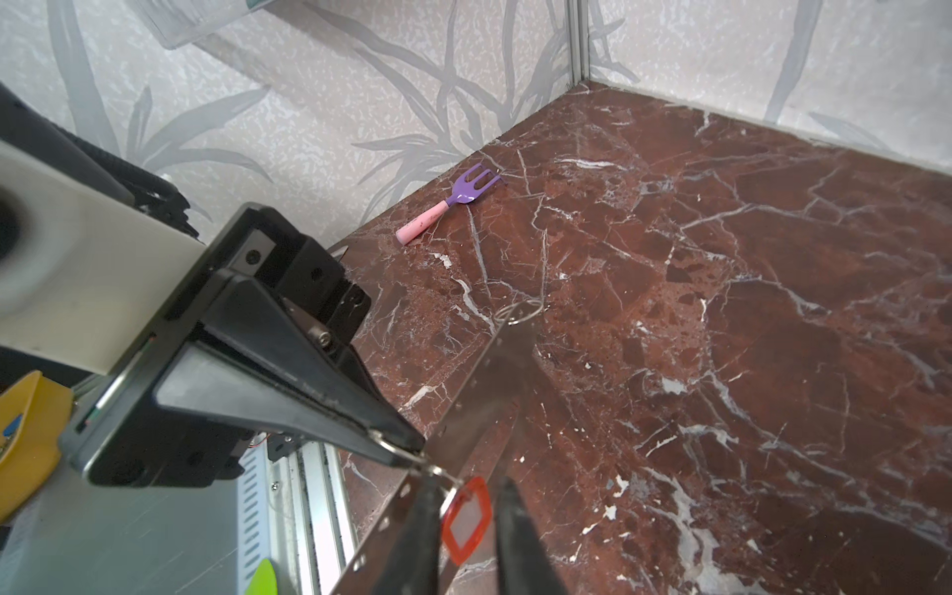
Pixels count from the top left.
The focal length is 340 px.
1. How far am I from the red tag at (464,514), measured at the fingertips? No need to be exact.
Roughly 2 centimetres.
